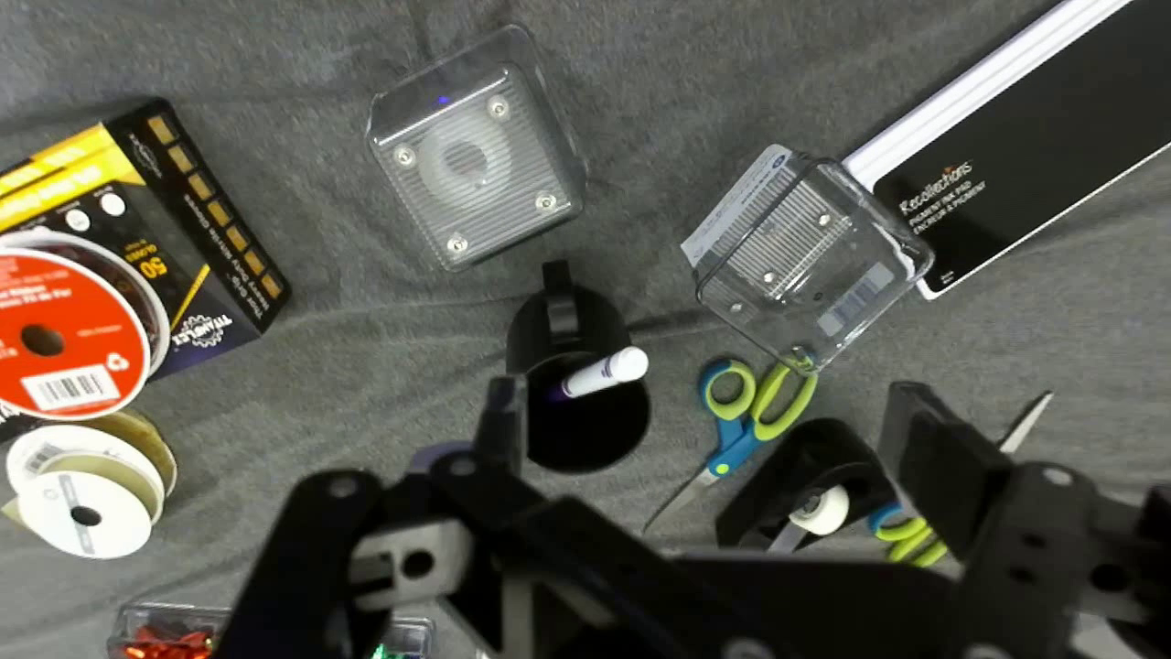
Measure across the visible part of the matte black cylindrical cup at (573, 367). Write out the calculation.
Actual size: about 13.2 cm
Edges: (549, 263), (598, 469)
Size in pixels = sqrt((598 - 549)^2 + (469 - 263)^2) = 212 px
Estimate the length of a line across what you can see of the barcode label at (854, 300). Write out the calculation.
Actual size: about 5.2 cm
Edges: (824, 331), (887, 268)
Size in pixels = sqrt((887 - 824)^2 + (331 - 268)^2) = 89 px
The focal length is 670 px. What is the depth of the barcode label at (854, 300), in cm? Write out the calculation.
Depth = focal length * actual size / size in pixels = 670 * 5.2 / 89 = 39.1 cm
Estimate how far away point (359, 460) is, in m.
0.517
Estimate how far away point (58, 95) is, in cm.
37.0
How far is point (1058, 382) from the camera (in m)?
0.530
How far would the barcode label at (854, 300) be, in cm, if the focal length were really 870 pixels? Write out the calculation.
Depth = focal length * actual size / size in pixels = 870 * 5.2 / 89 = 50.8 cm
